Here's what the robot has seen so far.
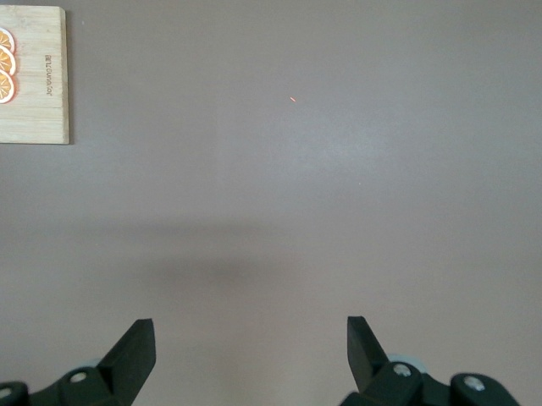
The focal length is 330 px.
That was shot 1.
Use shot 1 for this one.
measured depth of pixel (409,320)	618 millimeters
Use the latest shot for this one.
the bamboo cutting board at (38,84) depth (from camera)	577 millimeters
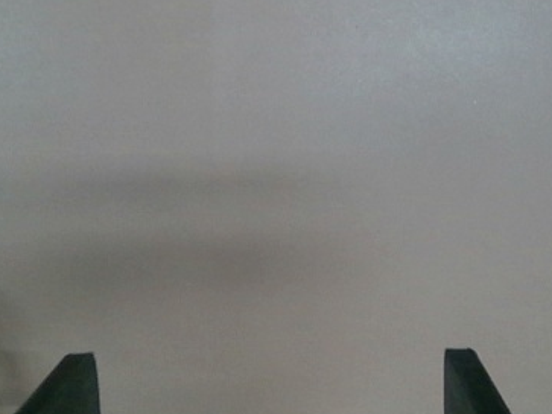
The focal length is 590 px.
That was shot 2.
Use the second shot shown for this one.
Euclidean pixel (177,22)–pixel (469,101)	303 millimeters
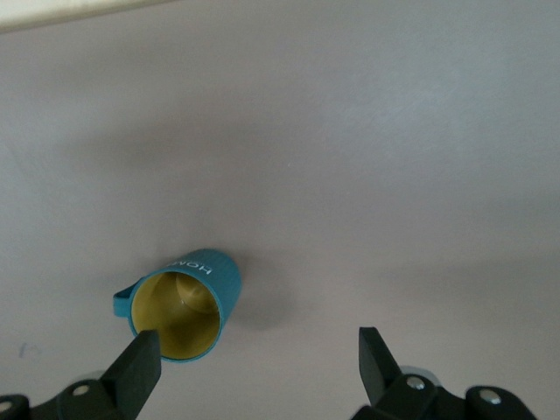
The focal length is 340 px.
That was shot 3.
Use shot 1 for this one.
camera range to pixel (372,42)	575 millimeters
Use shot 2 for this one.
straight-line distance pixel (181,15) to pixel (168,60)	46 millimeters
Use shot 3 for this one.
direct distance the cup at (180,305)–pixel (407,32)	363 millimeters
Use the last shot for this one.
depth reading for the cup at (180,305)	359 millimeters
